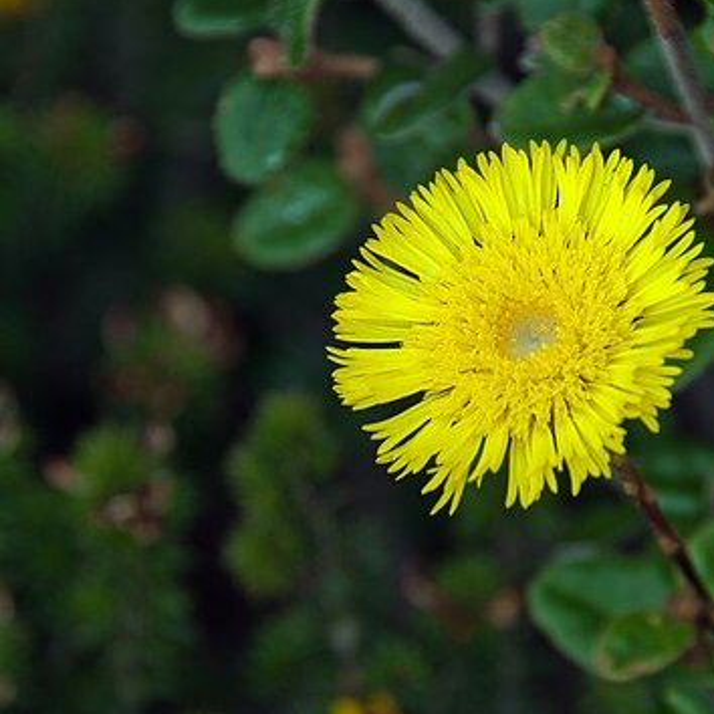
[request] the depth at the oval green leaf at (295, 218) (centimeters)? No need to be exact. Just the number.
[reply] 40
